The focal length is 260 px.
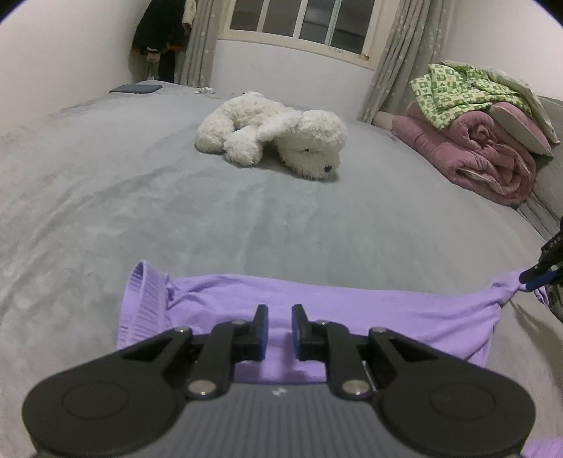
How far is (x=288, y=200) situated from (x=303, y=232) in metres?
0.072

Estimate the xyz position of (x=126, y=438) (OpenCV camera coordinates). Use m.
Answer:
(-0.032, 0.039, 0.037)

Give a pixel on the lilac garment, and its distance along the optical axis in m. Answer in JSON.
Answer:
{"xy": [352, 310], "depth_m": 0.217}

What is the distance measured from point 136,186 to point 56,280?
0.177 metres

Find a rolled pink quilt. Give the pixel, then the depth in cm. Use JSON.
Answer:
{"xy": [482, 155], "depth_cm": 70.3}

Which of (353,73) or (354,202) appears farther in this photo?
(353,73)

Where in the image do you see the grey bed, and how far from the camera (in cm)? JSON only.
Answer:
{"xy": [141, 197], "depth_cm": 28.6}

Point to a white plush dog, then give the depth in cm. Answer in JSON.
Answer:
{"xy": [278, 134], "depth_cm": 40.1}

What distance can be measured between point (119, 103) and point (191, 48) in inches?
59.52

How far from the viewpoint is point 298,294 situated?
21.9 centimetres

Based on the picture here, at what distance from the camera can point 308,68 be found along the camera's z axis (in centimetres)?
191.9

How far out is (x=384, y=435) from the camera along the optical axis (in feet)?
0.141

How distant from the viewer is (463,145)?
0.721 m

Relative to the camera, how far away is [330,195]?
39.9 centimetres

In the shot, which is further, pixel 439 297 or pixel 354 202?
pixel 354 202

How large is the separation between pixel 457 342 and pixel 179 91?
1377 mm

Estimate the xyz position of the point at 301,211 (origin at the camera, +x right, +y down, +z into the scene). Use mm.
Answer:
(28, -48, 338)

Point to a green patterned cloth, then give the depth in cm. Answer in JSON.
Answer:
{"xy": [454, 92], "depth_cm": 75.6}

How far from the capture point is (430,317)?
0.226m

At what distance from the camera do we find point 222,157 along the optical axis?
43.1 centimetres

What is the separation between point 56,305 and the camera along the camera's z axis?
0.484 feet

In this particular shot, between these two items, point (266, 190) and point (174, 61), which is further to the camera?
point (174, 61)
